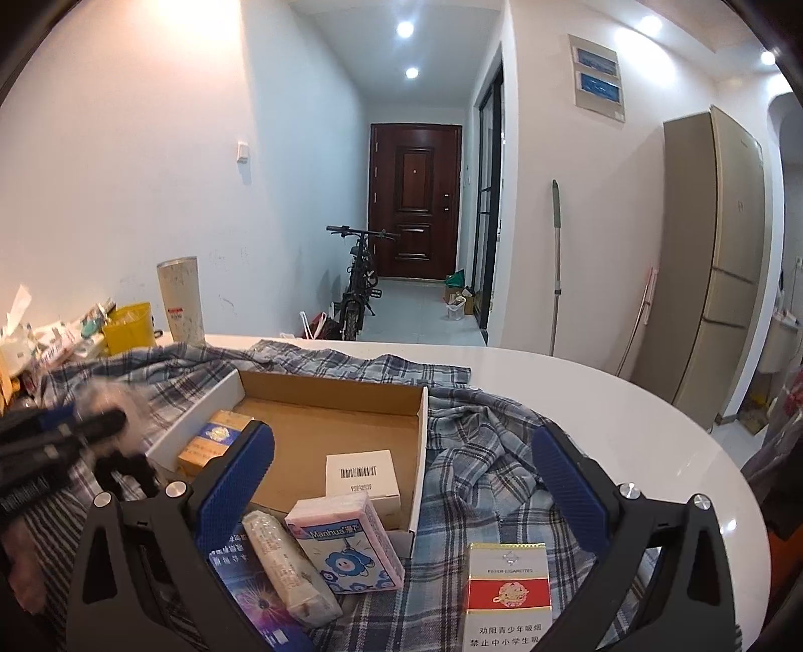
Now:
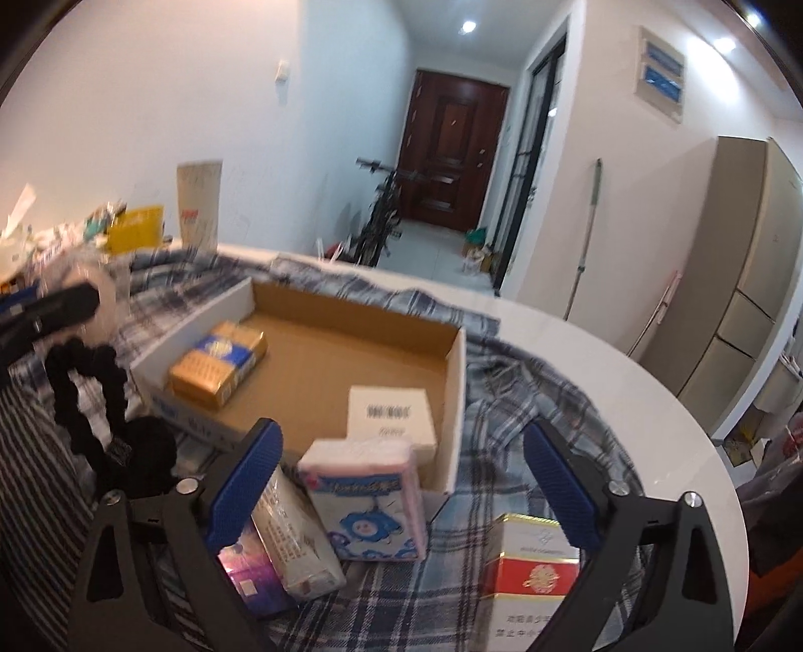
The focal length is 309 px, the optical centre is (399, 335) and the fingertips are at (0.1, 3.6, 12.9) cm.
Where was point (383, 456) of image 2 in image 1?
[344, 506]
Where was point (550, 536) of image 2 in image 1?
[517, 558]
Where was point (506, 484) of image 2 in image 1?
[476, 519]
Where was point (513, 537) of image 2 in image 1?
[479, 562]
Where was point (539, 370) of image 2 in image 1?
[504, 411]
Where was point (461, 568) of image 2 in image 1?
[441, 594]
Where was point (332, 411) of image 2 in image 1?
[314, 476]
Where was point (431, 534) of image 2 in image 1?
[410, 568]
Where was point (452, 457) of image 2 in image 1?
[414, 502]
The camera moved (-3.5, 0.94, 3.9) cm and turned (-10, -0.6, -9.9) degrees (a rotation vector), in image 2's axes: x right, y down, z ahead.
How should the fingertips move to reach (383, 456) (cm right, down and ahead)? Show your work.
In image 1: (344, 506)
Lens distortion: too large to triangulate
Depth by eye ≈ 12.3 cm
Right of the camera ≈ -0.7 cm
Down from the camera ≈ 5.1 cm
Offset = (right, down, depth) - fingertips = (-0.7, 5.1, 12.3) - (0.1, 3.6, 12.9) = (-0.8, 1.5, -0.6) cm
Is that point where the fingertips would close? maybe
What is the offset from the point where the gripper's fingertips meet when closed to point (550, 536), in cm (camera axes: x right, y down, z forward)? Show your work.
In image 1: (517, 558)
Lens distortion: too large to triangulate
Depth by eye ≈ 13.9 cm
Right of the camera ≈ 9.0 cm
Down from the camera ≈ 12.1 cm
Offset = (right, down, depth) - fingertips = (9.0, 12.1, 13.9) - (0.1, 3.6, 12.9) = (8.9, 8.5, 1.0) cm
Is that point where the fingertips would close? no
